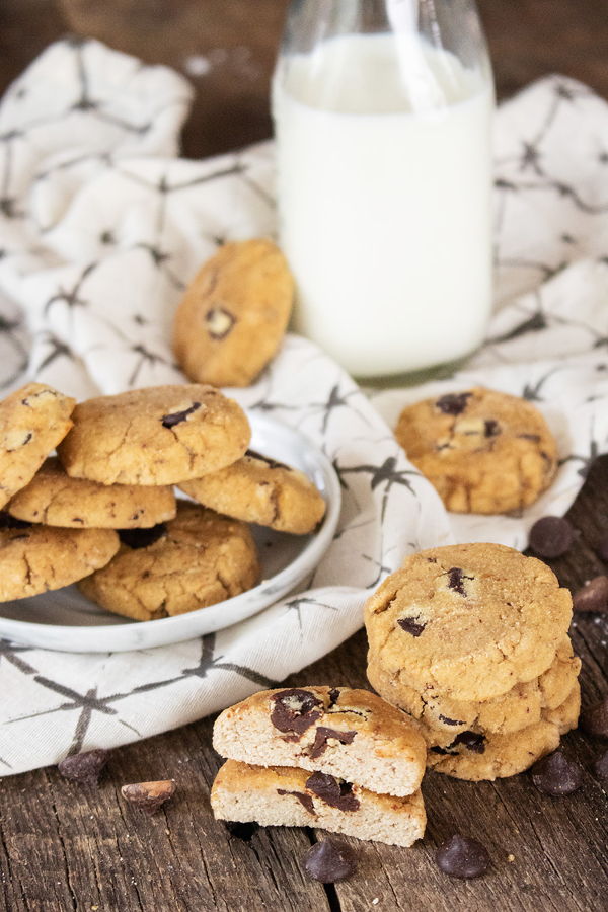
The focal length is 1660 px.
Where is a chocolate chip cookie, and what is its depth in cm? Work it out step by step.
Pixel: (468, 620)
Edges: (367, 630), (570, 610)
Span in pixels = √((570 − 367)² + (630 − 610)²) = 204 px
True span ≈ 5.1 cm
Distance = focal length × true span / span in pixels = 1660 × 5.1 / 204 = 41.5 cm
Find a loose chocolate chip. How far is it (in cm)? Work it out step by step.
Pixel: (462, 857)
Edges: (435, 853), (490, 862)
Span in pixels = √((490 − 435)² + (862 − 853)²) = 56 px
True span ≈ 1.4 cm
Distance = focal length × true span / span in pixels = 1660 × 1.4 / 56 = 41.5 cm
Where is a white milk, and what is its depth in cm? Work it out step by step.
Pixel: (385, 202)
Edges: (367, 38), (403, 369)
Span in pixels = √((403 − 367)² + (369 − 38)²) = 333 px
True span ≈ 11.4 cm
Distance = focal length × true span / span in pixels = 1660 × 11.4 / 333 = 56.8 cm
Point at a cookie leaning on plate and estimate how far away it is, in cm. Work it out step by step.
Pixel: (155, 435)
Edges: (58, 447), (248, 425)
Span in pixels = √((248 − 58)² + (447 − 425)²) = 191 px
True span ≈ 5.2 cm
Distance = focal length × true span / span in pixels = 1660 × 5.2 / 191 = 45.2 cm
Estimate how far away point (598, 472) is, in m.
0.558
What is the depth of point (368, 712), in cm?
40.8
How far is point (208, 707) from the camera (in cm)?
45.1
